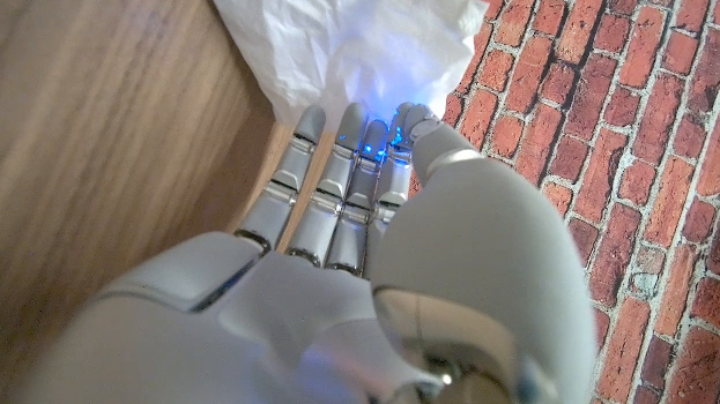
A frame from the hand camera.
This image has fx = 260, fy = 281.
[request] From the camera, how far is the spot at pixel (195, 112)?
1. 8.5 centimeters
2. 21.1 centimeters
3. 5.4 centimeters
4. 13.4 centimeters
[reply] 4.
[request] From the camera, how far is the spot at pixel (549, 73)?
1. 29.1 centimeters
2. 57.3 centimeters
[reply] 2.
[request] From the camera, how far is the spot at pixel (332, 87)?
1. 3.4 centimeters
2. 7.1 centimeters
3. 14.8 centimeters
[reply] 3.
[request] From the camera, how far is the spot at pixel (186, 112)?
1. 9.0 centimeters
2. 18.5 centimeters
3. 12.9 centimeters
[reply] 3.
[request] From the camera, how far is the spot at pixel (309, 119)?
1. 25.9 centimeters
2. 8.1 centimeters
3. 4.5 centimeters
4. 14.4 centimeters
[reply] 4.
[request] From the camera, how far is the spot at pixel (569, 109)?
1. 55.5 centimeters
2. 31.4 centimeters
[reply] 1.
